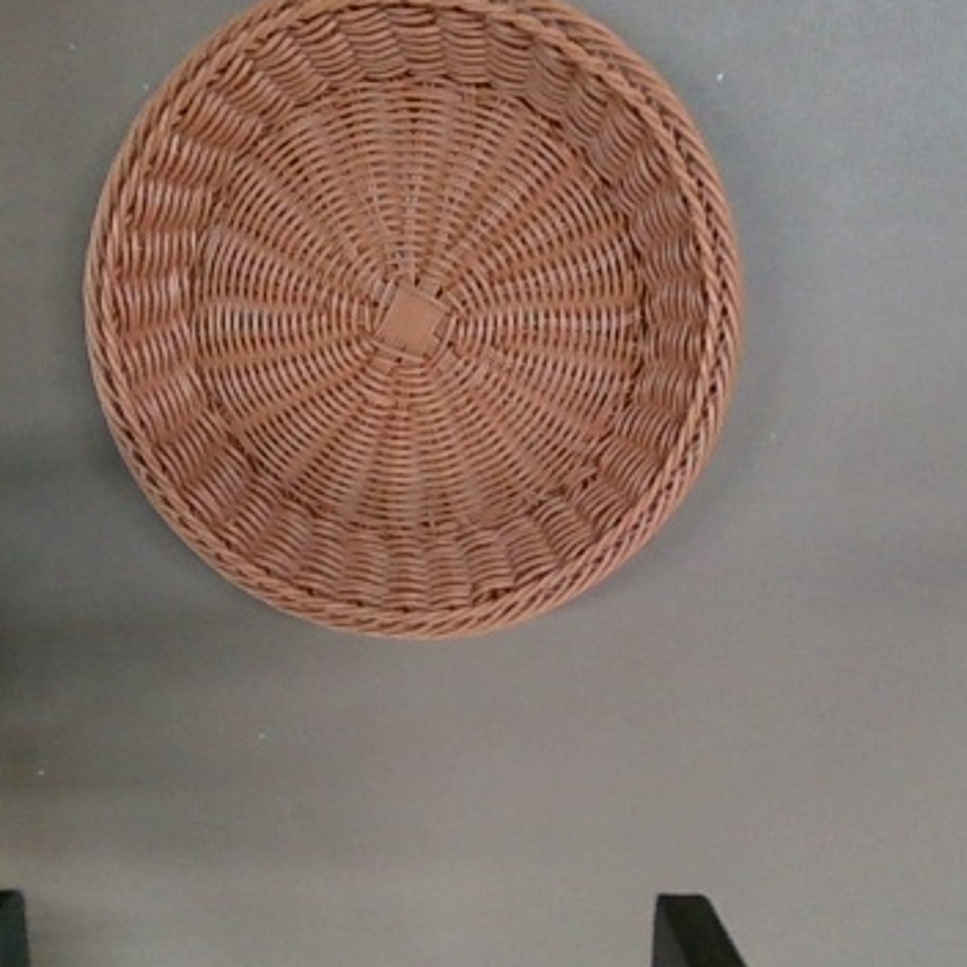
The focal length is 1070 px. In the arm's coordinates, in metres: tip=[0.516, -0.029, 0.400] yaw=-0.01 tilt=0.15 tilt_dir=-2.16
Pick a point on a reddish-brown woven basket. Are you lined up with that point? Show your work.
Reddish-brown woven basket: pixel (410, 278)
Where the gripper would land: (460, 454)
Offset right in the picture ≈ -0.023 m
Offset up in the picture ≈ 0.085 m
Picture right, in the arm's axes = (cos(yaw), sin(yaw)) = (cos(-0.01), sin(-0.01)) = (1.000, -0.010)
Picture up, in the arm's axes = (-sin(yaw), cos(yaw)) = (0.010, 1.000)
Move = offset right · picture right + offset up · picture up = -0.023 · (1.000, -0.010) + 0.085 · (0.010, 1.000) = (-0.022, 0.085) m
Target = tip + move = (0.516, -0.029) + (-0.022, 0.085) = (0.494, 0.056) m
Distance to move = √((-0.022)² + 0.085²) = 0.088 m
Lined up (within 0.02 m)? 0.088 ≥ 0.02, so no
